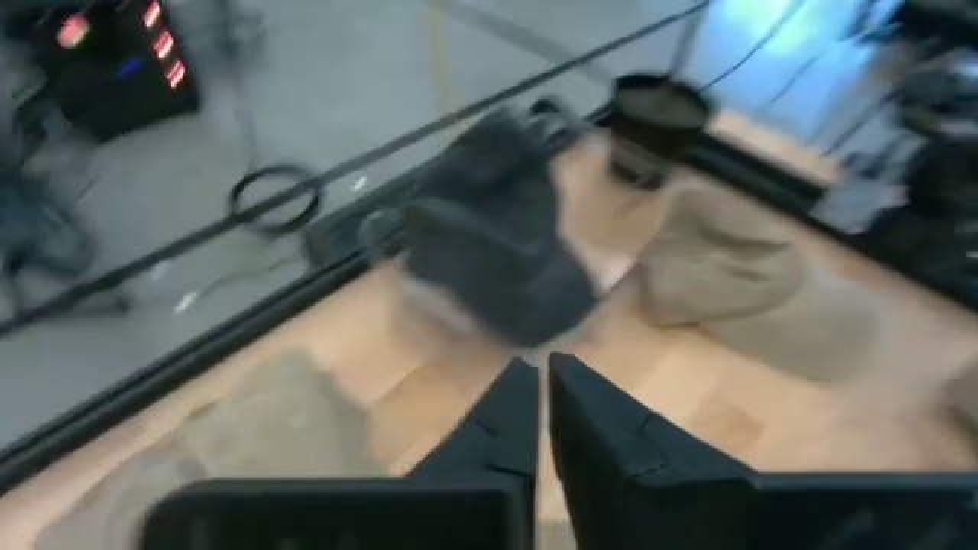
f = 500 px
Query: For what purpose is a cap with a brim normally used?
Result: It is normally worn on the head to shade the face and eyes from the sun.
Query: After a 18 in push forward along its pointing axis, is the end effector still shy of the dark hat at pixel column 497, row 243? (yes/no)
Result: No
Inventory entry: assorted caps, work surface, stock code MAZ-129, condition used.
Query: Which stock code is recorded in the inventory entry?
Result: MAZ-129
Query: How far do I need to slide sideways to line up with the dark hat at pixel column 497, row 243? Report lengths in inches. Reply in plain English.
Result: The arm's lateral step to align the jaws with the dark hat at pixel column 497, row 243 is 0.3 in left.
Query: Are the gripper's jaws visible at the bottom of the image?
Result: Yes, the dark jaws of the gripper are visible at the bottom of the image.
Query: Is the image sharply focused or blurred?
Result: The image is noticeably blurred.
